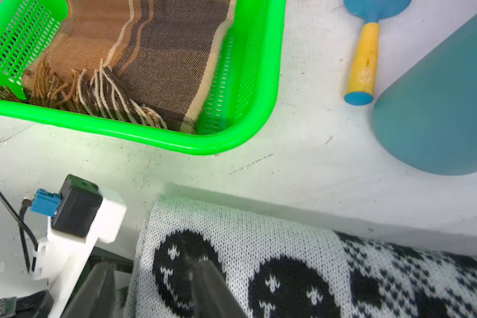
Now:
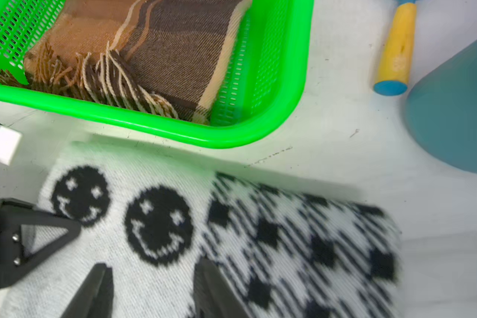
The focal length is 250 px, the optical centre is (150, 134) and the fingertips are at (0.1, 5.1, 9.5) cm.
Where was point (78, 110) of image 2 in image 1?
[74, 122]
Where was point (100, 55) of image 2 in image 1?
[95, 72]
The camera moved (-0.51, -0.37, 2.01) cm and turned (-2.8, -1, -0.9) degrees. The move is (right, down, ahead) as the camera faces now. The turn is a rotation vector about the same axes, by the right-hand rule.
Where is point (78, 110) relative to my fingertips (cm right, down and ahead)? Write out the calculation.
In image 1: (74, 122)
Lens distortion: small
Without the rotation = (74, 122) rotated by (2.8, 1, 0.9) degrees = (79, 109)
Shift in x = 79 - 78 = 1 px, too small to triangulate
Estimated depth ~ 22.4 cm
Right of the camera = (x - centre x) * depth / focal length = (78 - 150) * 22.4 / 250 = -6.5 cm
Down from the camera = (y - centre y) * depth / focal length = (110 - 134) * 22.4 / 250 = -2.2 cm
Offset = (right, down, depth) - fingertips = (-6.5, -2.2, 22.4) - (0.1, 5.1, 9.5) = (-6.6, -7.3, 12.9) cm
Between the fingers? no
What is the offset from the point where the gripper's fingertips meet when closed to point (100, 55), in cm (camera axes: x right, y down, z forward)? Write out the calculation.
In image 1: (95, 72)
Lens distortion: small
Without the rotation = (95, 72) rotated by (2.8, 1, 0.9) degrees = (100, 58)
Shift in y = 58 - 55 = 3 px, too small to triangulate
Estimated depth ~ 30.8 cm
Right of the camera ~ -6.2 cm
Down from the camera ~ -9.1 cm
Offset = (right, down, depth) - fingertips = (-6.2, -9.1, 30.8) - (0.1, 5.1, 9.5) = (-6.3, -14.2, 21.3) cm
Between the fingers? no
